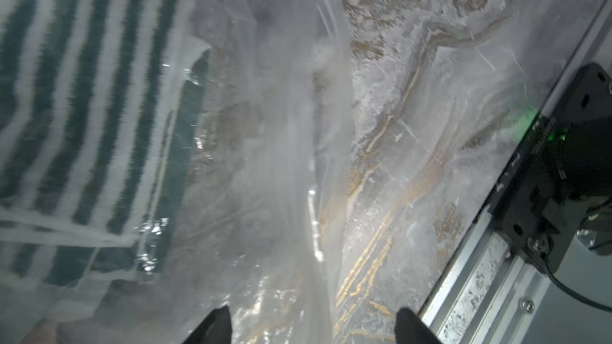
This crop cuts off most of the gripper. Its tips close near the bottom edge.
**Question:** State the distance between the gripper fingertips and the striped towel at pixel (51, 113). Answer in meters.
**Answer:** 0.187 m.

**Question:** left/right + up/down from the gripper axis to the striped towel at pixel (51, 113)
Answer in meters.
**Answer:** 0.156 m left / 0.052 m up.

